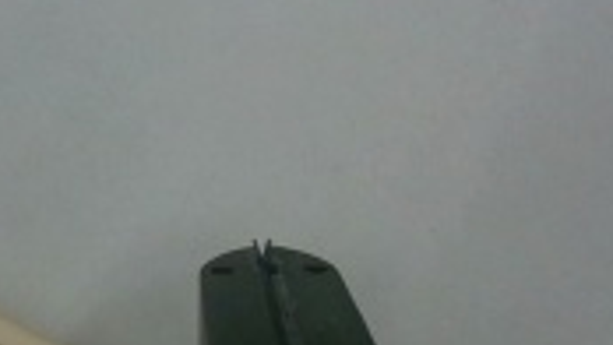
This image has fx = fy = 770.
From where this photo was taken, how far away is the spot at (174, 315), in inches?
4.7 in

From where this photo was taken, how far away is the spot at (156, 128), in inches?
5.2 in

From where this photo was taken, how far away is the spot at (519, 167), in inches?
5.5 in

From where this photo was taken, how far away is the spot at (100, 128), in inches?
5.1 in

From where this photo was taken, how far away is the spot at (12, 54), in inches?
5.3 in

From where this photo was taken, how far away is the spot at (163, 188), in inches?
5.0 in

